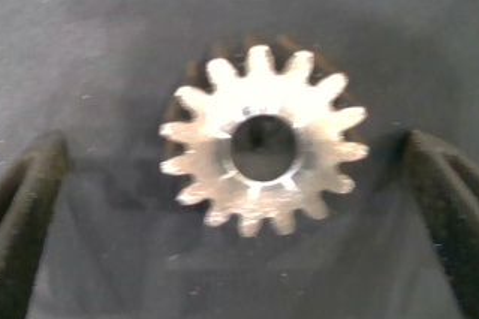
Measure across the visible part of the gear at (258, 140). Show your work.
Actual size ~ 4.1 cm
Edges: (171, 140), (345, 140)
Apparent size = 345 - 171 = 174 px
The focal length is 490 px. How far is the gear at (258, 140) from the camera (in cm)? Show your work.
Distance = focal length * actual size / apparent size = 490 * 4.1 / 174 = 11.5 cm
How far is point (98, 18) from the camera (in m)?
0.117
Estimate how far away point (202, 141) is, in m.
0.116
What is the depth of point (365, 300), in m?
0.147
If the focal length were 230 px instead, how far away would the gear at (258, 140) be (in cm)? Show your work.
Distance = focal length * actual size / apparent size = 230 * 4.1 / 174 = 5.4 cm
